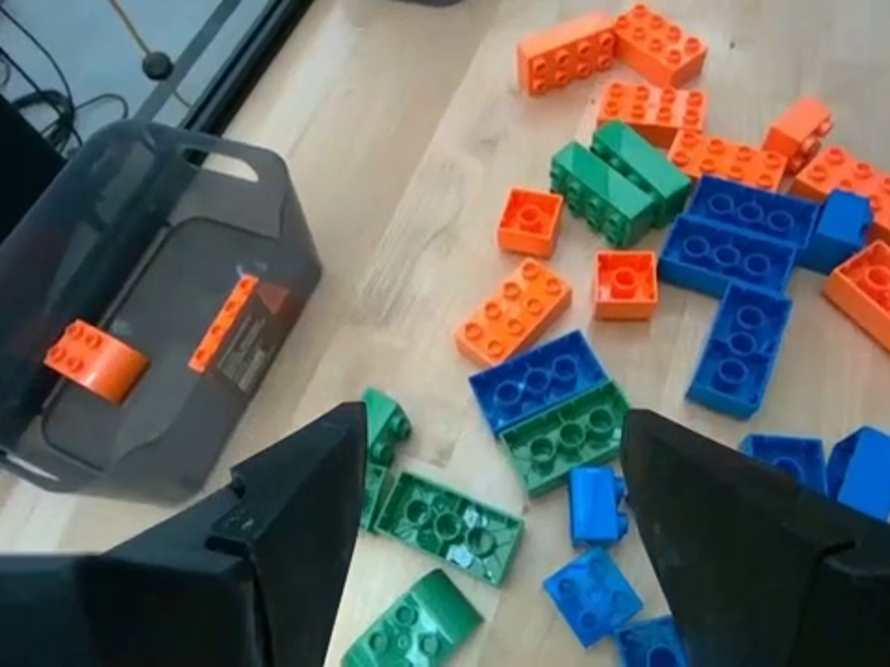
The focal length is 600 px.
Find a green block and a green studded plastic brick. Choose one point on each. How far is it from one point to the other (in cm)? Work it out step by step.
Green block: at (570, 436), depth ≈ 30.5 cm
Green studded plastic brick: at (432, 517), depth ≈ 29.6 cm
Offset across the image ≈ 8.0 cm
Depth offset = 30.5 − 29.6 = 0.9 cm
Straight-line distance = √(offset across the image² + depth offset²) = √(8.0² + 0.9²) = 8.1 cm
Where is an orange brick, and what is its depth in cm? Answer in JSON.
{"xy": [887, 295], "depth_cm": 30.4}
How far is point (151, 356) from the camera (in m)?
0.375
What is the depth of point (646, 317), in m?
0.331
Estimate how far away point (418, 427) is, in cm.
33.3
